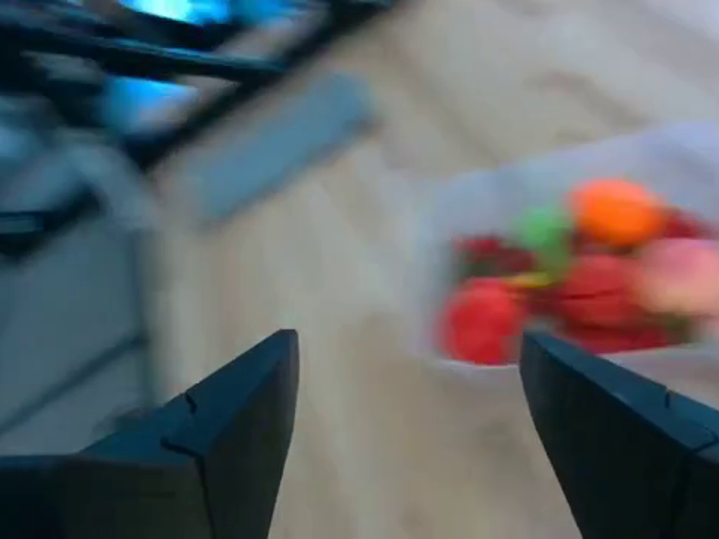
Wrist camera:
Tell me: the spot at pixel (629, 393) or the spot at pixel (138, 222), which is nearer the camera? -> the spot at pixel (629, 393)
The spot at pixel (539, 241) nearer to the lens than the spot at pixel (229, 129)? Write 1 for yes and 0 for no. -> 1
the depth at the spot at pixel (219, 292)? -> 0.519 meters
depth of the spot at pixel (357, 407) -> 0.382 meters
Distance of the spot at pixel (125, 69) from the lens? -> 0.658 meters
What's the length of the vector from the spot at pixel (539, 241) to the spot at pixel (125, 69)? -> 0.598 meters
